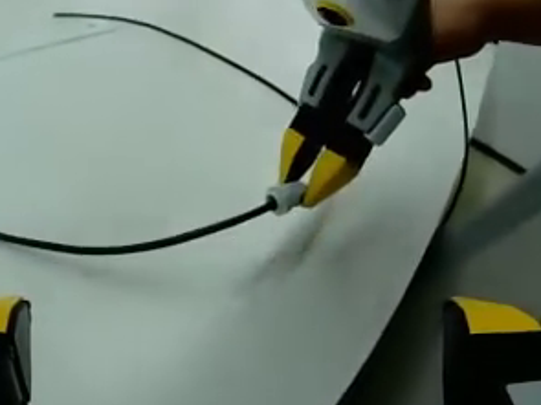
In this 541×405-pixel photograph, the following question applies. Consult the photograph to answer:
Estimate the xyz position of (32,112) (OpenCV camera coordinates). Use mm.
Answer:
(-268, -92, 369)

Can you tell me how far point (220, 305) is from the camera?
275 millimetres

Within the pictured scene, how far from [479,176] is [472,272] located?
2.04 metres

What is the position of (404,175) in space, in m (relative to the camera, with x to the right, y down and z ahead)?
(0.164, -0.029, 0.456)

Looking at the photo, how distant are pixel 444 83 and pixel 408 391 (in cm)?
69.7

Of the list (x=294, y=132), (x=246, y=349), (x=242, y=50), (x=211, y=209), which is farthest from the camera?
(x=242, y=50)

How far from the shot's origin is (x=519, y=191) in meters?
0.31

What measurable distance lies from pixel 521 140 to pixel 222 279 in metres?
2.48

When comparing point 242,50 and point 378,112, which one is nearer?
point 378,112

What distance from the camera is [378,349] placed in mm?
294

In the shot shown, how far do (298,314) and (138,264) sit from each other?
0.410 feet

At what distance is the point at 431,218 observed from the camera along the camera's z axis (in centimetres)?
40.5

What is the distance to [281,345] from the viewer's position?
263 millimetres

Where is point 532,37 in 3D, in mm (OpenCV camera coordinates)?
(234, -129, 259)

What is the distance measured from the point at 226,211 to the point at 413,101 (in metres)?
0.45

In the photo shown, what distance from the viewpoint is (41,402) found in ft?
0.60

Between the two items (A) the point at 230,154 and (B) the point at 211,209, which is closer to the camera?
(B) the point at 211,209

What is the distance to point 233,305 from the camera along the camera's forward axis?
27.8 centimetres

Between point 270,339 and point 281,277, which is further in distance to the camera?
point 281,277

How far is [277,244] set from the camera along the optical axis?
1.088ft

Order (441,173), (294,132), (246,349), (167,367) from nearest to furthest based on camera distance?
(167,367) → (246,349) → (294,132) → (441,173)

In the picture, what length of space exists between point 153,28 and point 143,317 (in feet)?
1.80

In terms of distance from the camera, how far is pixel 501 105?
6.806 ft
